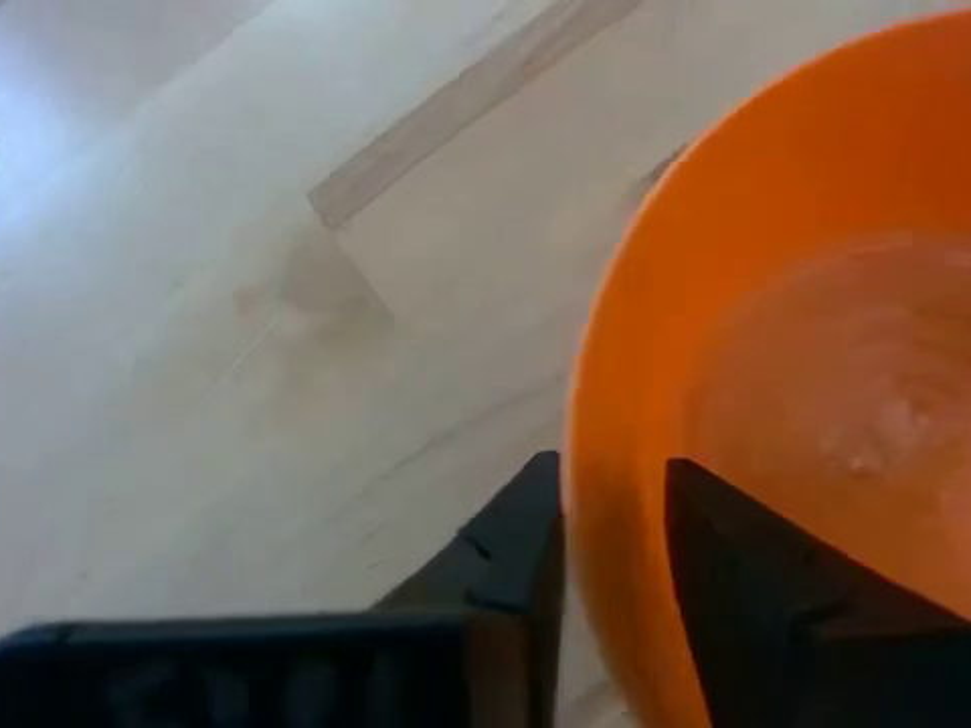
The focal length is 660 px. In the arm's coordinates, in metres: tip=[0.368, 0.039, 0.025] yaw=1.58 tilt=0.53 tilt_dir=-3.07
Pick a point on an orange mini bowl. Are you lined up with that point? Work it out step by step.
Orange mini bowl: pixel (901, 365)
Going straight down, the gripper lands at: (622, 486)
Offset right in the picture ≈ 0.054 m
Offset up in the picture ≈ 0.024 m
Picture right, in the arm's axes = (cos(yaw), sin(yaw)) = (cos(1.58), sin(1.58)) = (-0.009, 1.000)
Picture up, in the arm's axes = (-sin(yaw), cos(yaw)) = (-1.000, -0.009)
Move = offset right * picture right + offset up * picture up = 0.054 * (-0.009, 1.000) + 0.024 * (-1.000, -0.009) = (-0.024, 0.054) m
New position = tip + move = (0.368, 0.039) + (-0.024, 0.054) = (0.344, 0.093) m
Distance to move = sqrt((-0.024)^2 + 0.054^2) = 0.059 m
Lined up (within 0.02 m)? 0.059 >= 0.02, so no
